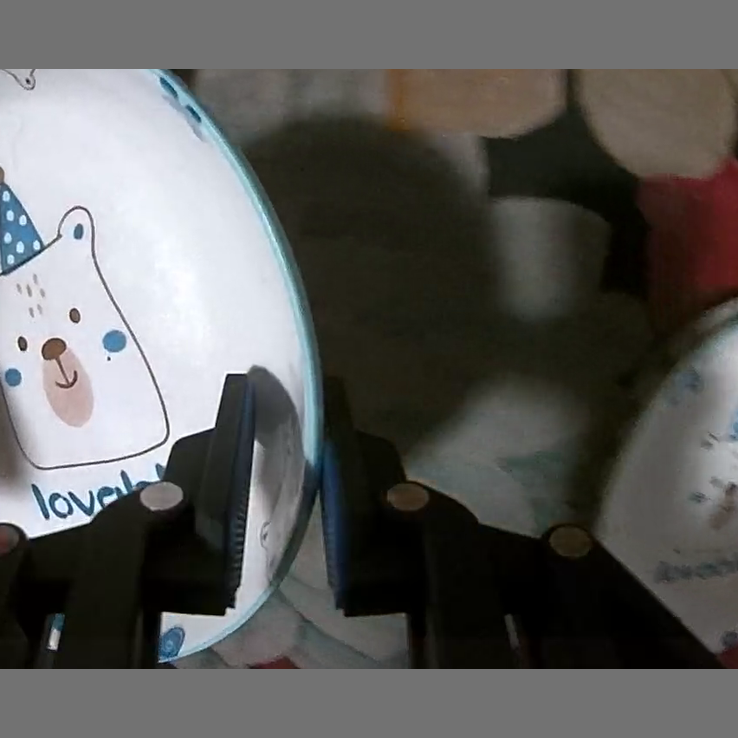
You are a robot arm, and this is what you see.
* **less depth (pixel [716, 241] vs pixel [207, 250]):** pixel [207, 250]
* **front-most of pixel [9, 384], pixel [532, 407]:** pixel [9, 384]
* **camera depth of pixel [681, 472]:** 236 mm
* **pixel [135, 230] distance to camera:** 125 mm
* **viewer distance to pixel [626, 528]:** 239 mm
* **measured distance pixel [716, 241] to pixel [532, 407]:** 141 mm
